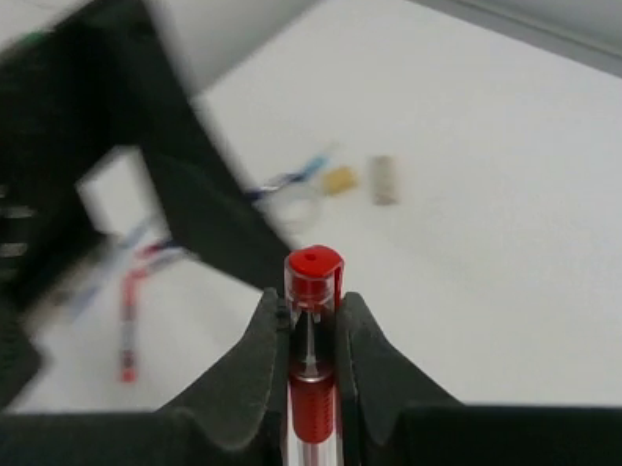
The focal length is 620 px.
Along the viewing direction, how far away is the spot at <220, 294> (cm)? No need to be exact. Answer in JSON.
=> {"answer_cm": 58}
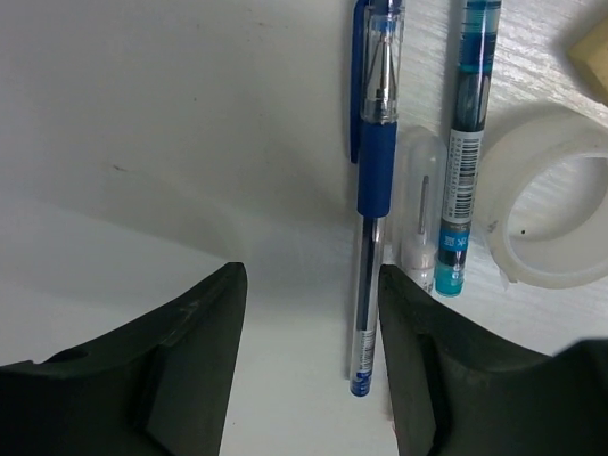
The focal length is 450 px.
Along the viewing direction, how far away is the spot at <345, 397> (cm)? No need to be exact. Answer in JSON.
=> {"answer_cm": 19}
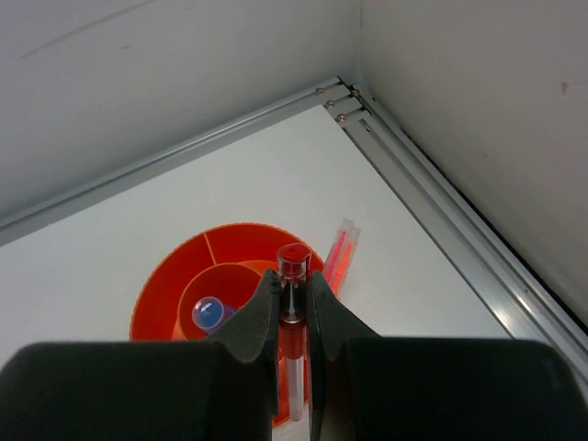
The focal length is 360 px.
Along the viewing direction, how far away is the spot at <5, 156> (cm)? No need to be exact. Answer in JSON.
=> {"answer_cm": 40}
